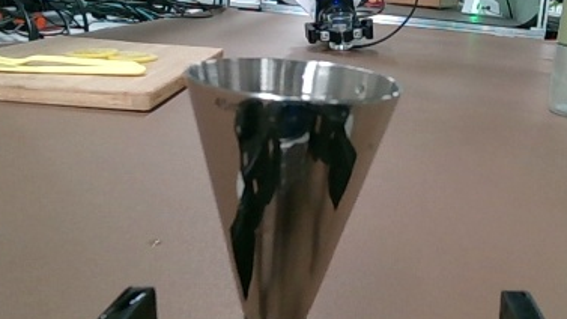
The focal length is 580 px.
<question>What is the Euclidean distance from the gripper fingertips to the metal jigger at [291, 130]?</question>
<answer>Approximately 0.075 meters</answer>
